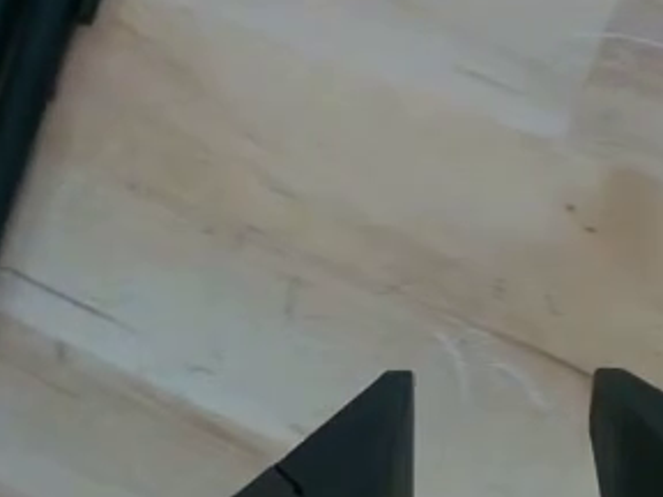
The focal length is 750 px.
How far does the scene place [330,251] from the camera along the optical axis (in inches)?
7.13

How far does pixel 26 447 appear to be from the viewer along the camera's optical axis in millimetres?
213

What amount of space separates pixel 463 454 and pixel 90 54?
0.441 ft

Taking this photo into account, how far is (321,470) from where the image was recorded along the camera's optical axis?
0.239ft

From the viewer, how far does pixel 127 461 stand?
0.665 feet

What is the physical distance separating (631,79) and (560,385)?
0.227 ft

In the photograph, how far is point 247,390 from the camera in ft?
0.624

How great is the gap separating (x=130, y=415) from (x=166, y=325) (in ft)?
0.087

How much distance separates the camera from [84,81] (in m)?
0.201

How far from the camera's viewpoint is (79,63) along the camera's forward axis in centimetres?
20.1

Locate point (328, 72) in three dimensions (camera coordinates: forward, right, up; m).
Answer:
(0.179, 0.000, 0.041)

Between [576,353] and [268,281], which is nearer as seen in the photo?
[576,353]

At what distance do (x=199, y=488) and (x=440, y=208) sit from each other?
0.095 meters

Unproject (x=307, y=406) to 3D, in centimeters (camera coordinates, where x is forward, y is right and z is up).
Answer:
(18.5, -0.5, -3.9)

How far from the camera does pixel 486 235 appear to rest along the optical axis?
0.551 feet

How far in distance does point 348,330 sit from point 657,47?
94 millimetres

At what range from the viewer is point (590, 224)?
0.160 m

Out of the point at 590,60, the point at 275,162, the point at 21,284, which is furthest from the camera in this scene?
the point at 21,284

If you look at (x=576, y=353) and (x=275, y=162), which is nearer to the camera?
(x=576, y=353)

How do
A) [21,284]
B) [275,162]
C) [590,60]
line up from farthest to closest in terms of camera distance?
[21,284], [275,162], [590,60]

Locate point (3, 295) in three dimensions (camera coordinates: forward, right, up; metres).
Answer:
(0.213, -0.085, -0.013)

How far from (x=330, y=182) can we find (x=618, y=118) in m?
0.067
